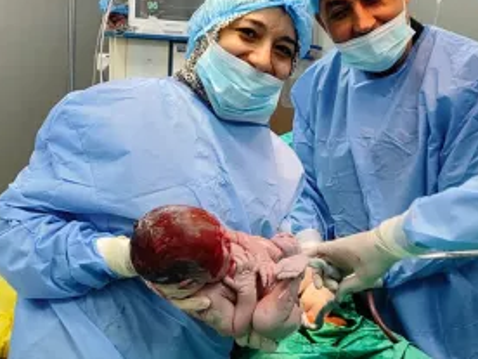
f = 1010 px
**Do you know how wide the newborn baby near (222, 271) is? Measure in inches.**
I'd say 6.4 inches.

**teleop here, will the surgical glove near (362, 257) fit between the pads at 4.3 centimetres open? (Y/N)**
N.

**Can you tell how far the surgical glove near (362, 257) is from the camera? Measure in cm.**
The surgical glove near (362, 257) sits about 187.6 centimetres away.

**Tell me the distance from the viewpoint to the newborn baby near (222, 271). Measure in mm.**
The newborn baby near (222, 271) sits about 1734 millimetres away.

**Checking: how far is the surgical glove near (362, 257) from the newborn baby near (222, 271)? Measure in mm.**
It comes to 277 millimetres.

